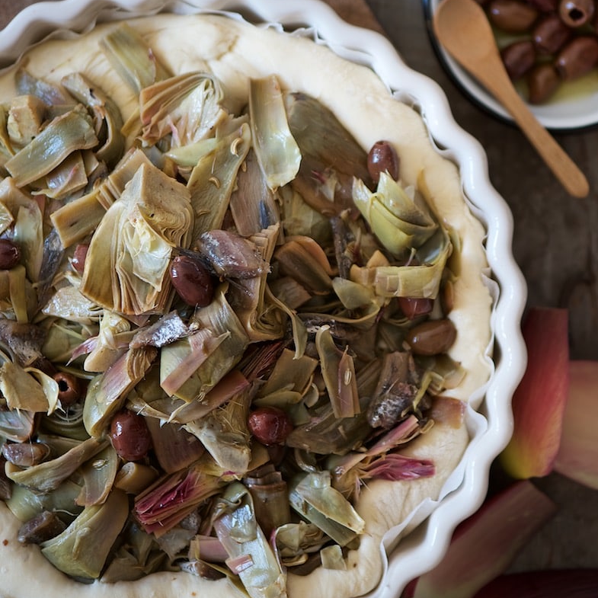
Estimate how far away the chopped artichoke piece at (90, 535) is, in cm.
62.6
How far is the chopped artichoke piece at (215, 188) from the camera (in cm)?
62.8
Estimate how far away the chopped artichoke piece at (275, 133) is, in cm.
63.5
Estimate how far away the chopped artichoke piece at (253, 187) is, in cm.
63.1
